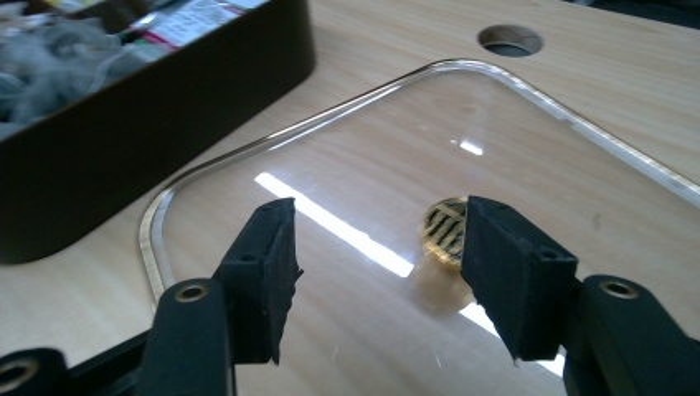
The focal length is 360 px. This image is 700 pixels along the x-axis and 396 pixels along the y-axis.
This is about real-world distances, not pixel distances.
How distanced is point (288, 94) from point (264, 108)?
0.021m

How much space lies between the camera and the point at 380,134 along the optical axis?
0.226 m

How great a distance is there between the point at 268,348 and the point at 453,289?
11.1 centimetres

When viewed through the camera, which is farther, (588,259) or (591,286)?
(588,259)

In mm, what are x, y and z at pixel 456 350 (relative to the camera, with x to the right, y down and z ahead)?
(44, 62, 146)

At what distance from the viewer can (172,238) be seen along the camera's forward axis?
188 millimetres

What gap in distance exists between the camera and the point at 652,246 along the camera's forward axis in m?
0.168

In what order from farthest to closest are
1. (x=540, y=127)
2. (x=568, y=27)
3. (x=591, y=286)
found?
(x=568, y=27) → (x=540, y=127) → (x=591, y=286)

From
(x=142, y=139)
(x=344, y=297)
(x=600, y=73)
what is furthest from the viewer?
(x=600, y=73)

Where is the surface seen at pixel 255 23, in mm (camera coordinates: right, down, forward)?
(-55, -101, 208)

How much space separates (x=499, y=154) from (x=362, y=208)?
8.9 cm

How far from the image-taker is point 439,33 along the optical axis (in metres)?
0.296

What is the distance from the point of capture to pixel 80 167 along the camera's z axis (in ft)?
0.562

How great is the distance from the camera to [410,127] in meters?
0.228

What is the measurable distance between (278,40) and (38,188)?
0.151 m

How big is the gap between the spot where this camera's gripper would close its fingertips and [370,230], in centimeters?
7.2

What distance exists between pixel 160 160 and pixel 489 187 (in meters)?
0.185

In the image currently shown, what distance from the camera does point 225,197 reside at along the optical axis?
202 millimetres

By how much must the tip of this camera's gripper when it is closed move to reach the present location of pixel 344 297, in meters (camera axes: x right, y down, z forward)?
(-0.011, 0.039, 0.050)

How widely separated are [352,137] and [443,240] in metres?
0.094

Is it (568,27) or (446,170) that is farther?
(568,27)

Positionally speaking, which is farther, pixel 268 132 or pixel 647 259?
pixel 268 132

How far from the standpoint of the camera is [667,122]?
0.218m

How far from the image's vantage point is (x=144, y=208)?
0.660ft

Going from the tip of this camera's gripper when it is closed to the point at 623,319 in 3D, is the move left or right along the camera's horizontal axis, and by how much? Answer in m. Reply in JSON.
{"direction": "right", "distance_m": 0.033}

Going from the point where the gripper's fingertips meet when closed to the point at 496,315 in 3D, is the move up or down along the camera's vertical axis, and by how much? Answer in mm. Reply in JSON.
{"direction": "down", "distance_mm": 19}

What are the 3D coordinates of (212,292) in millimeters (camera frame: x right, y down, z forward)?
(-25, 17, 66)
